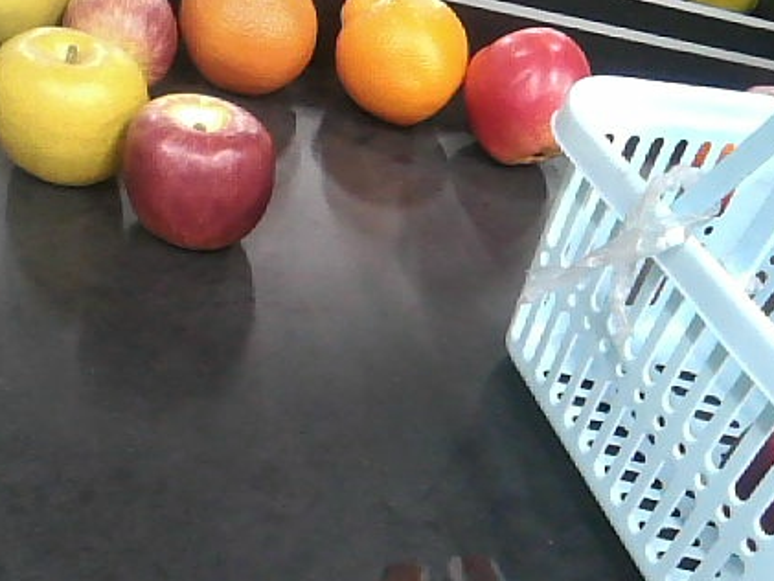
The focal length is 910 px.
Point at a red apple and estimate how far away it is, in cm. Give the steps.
Position in the image: (197, 153)
Edge pixels: (198, 94), (198, 249)
Size in pixels = 249 - 94 = 155 px
Real size ≈ 8.2 cm
Depth = focal length · real size / size in pixels = 910 · 8.2 / 155 = 48.1 cm
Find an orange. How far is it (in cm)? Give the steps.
Position in the image: (247, 39)
Edge pixels: (184, 43), (315, 43)
Size in pixels = 315 - 184 = 131 px
Real size ≈ 8.8 cm
Depth = focal length · real size / size in pixels = 910 · 8.8 / 131 = 61.1 cm
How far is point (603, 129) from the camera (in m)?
0.452
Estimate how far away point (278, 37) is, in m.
0.616
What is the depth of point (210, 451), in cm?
40.7
